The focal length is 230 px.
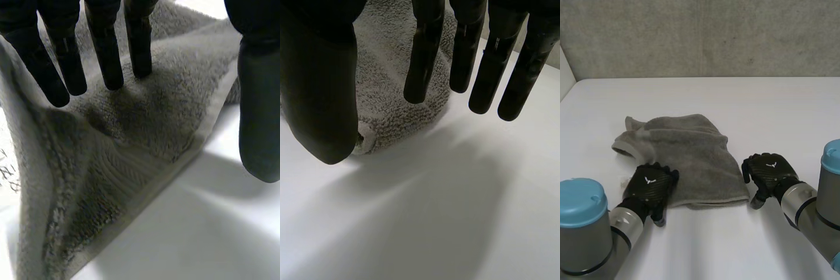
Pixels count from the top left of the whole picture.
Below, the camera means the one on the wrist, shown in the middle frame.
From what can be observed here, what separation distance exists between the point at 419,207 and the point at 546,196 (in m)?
0.137

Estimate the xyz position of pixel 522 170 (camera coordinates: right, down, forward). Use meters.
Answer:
(0.117, 0.035, 0.259)

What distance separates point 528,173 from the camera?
25.8cm

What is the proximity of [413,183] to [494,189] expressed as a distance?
84 millimetres

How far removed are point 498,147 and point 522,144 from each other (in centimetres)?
3.6

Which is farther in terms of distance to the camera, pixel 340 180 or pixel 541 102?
pixel 541 102

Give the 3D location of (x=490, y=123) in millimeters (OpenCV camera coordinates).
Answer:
(99, -24, 320)

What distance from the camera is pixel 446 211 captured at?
207mm

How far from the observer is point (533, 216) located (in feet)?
0.710

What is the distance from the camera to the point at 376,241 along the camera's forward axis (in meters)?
0.184

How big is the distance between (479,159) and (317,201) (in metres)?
0.171

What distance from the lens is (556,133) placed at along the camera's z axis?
13.03 inches

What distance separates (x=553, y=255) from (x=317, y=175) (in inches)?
8.69

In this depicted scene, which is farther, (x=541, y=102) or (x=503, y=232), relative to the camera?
(x=541, y=102)

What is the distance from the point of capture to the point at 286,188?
201 millimetres

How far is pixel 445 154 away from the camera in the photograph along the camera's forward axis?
260mm

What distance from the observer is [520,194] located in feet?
0.767

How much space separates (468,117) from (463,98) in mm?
46

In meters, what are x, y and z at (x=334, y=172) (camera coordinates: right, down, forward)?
(-0.081, 0.031, 0.222)

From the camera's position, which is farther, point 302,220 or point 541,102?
point 541,102

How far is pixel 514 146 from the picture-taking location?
0.953 feet
